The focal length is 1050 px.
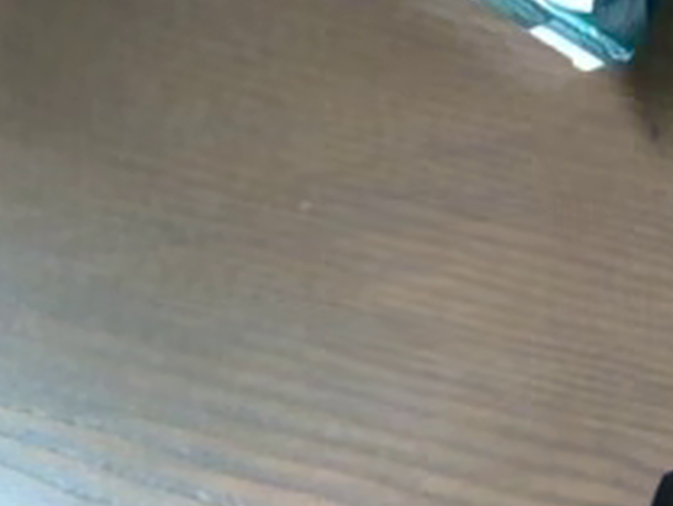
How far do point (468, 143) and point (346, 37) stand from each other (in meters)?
0.051

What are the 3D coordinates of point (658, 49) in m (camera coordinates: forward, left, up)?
(0.358, -0.101, 0.066)

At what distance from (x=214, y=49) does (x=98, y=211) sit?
6.0 centimetres

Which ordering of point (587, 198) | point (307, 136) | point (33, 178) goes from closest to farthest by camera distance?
point (33, 178) → point (307, 136) → point (587, 198)

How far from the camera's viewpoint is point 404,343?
1.094 feet

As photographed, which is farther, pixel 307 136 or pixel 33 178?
pixel 307 136

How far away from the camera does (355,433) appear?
329 millimetres

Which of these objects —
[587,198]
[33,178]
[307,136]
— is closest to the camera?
[33,178]

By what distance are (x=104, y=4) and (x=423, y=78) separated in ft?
0.334

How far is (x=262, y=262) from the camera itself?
1.049ft

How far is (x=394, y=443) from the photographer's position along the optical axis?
0.333 meters

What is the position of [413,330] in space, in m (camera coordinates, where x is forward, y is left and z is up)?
(0.335, -0.022, -0.023)

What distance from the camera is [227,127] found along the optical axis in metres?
0.316

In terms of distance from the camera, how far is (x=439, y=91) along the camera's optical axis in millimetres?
336

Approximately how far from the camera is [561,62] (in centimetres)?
34.8

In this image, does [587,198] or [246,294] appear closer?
[246,294]

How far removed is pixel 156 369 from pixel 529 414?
0.386 feet

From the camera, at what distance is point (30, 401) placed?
11.79 inches

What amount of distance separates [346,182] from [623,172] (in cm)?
9.1

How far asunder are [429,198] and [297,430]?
8.2 cm

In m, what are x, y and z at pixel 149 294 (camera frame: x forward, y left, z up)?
(0.309, 0.056, -0.012)

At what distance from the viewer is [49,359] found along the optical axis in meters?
0.301
